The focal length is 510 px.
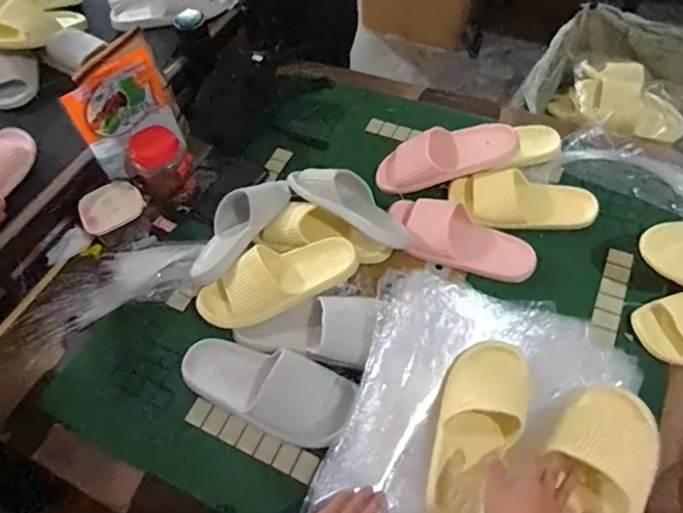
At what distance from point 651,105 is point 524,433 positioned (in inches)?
29.43

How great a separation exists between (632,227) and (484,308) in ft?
1.017

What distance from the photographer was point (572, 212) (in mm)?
837

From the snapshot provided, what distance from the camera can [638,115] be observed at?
1024 millimetres

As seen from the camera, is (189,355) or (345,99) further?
(345,99)

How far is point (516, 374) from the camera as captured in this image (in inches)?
26.77

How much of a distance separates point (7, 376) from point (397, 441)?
0.629 meters

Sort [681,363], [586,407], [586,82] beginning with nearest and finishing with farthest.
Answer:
1. [586,407]
2. [681,363]
3. [586,82]

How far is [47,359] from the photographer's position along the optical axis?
2.735ft

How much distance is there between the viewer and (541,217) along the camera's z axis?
0.851 meters

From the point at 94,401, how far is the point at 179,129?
20.79 inches

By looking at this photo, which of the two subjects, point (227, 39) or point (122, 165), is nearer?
point (122, 165)

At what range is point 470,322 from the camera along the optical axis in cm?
75.1

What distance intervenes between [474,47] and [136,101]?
1505mm

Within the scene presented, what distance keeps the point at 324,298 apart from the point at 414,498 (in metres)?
0.304

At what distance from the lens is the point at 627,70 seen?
3.443ft

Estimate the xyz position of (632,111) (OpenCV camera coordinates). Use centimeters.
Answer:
(58.4, -28.9, 102.3)

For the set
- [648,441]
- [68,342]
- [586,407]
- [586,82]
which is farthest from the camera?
[586,82]

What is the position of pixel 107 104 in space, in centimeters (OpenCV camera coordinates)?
(-40.8, -26.6, 89.1)

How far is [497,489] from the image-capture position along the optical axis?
0.558 metres

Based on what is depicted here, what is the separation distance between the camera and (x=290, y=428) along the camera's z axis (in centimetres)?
73.8

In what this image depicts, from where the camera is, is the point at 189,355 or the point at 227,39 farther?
the point at 227,39

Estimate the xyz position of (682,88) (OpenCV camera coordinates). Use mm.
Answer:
(714, -351, 1069)
